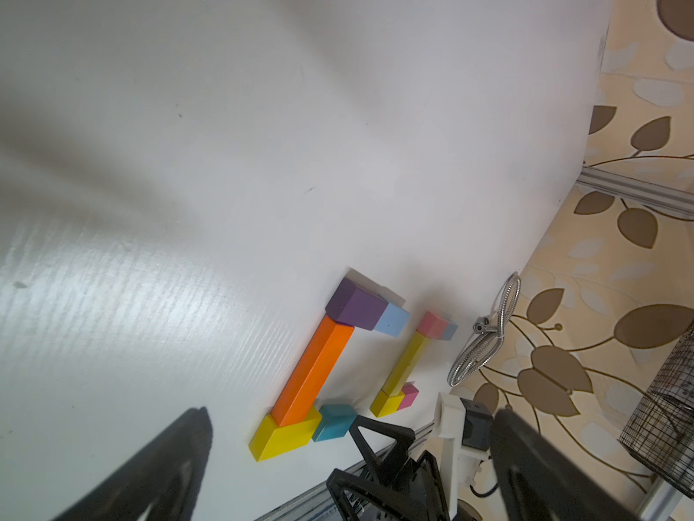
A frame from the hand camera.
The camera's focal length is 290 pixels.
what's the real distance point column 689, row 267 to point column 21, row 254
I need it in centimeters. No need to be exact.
They're about 99 cm apart.

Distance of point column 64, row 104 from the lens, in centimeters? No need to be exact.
Its depth is about 9 cm.

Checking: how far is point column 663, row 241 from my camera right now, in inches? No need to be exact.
I'd say 25 in.

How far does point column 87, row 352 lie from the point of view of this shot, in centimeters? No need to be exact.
That's 12 cm.

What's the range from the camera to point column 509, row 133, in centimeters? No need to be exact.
About 32 cm from the camera.

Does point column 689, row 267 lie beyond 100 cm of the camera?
No.

